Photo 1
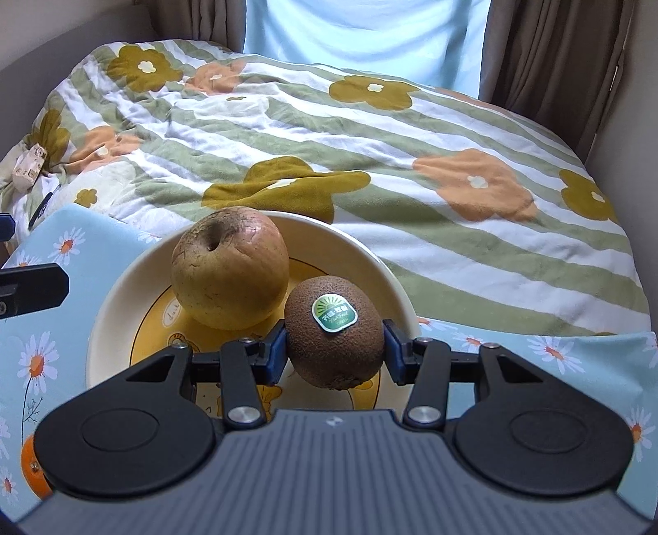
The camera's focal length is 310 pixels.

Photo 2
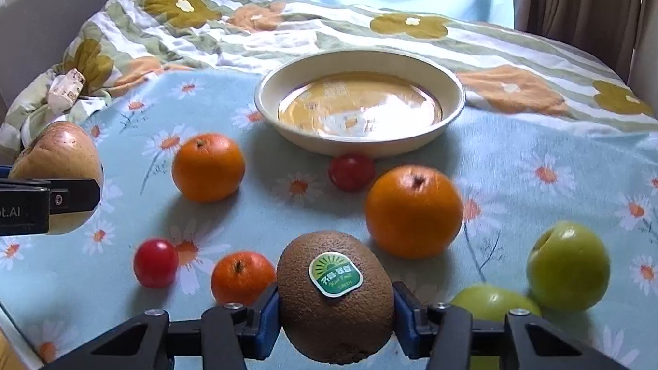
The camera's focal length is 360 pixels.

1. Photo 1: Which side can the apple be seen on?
Left
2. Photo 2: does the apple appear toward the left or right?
Right
